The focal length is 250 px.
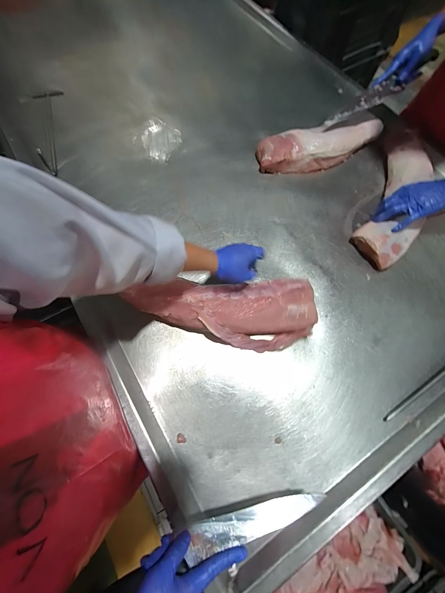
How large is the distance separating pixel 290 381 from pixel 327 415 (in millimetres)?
99

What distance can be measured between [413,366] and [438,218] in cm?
46.6

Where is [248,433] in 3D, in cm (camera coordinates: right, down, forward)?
(5.3, 28.2, 51.6)

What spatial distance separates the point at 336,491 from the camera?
0.469 metres

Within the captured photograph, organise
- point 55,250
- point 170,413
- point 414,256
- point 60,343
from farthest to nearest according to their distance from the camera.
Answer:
1. point 414,256
2. point 170,413
3. point 60,343
4. point 55,250

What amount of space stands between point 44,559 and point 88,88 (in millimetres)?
1194

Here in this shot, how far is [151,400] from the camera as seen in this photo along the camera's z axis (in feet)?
1.744

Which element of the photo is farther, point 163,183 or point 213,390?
point 163,183

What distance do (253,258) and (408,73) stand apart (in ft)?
2.447

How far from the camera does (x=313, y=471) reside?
19.30 inches

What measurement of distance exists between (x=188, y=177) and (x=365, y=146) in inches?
22.72

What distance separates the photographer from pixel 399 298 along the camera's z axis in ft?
2.034

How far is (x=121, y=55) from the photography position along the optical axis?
0.921 meters

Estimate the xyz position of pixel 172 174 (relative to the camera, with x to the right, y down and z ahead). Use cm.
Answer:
(-15.3, -37.4, 76.2)

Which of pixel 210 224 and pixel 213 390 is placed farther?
pixel 210 224

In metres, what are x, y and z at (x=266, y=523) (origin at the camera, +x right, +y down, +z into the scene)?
(0.068, 0.347, 0.381)

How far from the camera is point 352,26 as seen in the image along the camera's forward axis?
941 mm

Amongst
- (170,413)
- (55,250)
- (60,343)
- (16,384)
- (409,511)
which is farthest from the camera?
(409,511)

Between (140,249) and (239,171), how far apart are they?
0.533 m

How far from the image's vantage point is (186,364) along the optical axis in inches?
22.15

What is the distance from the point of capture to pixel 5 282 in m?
0.254

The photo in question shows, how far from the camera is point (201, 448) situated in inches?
19.74

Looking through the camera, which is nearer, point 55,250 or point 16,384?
point 16,384
